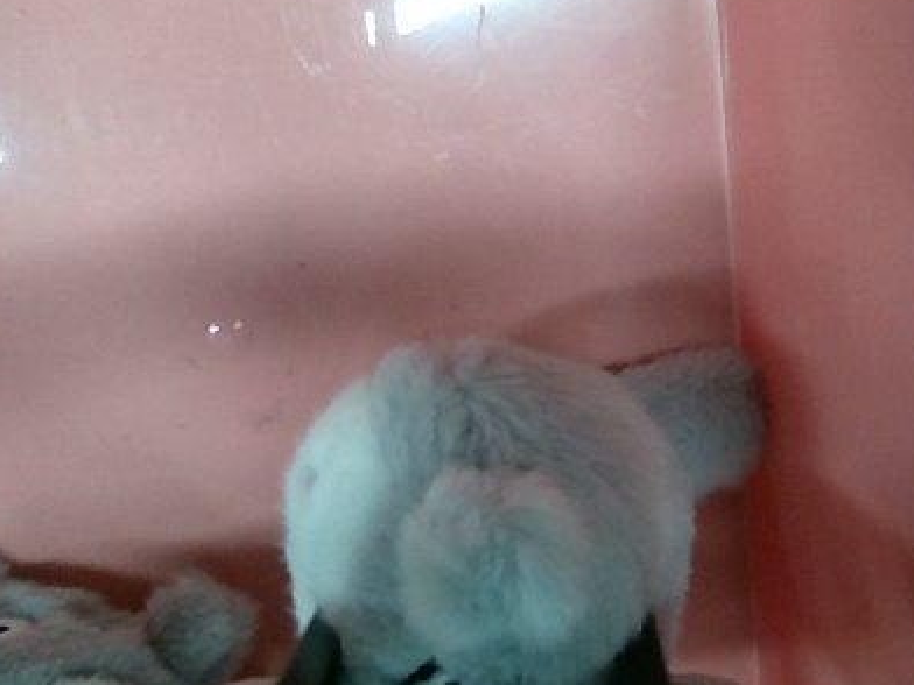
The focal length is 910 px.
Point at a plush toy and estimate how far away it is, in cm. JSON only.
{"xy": [488, 497], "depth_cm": 12.6}
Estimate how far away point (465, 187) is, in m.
0.188
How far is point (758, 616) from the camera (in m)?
0.209
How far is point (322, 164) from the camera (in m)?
0.186
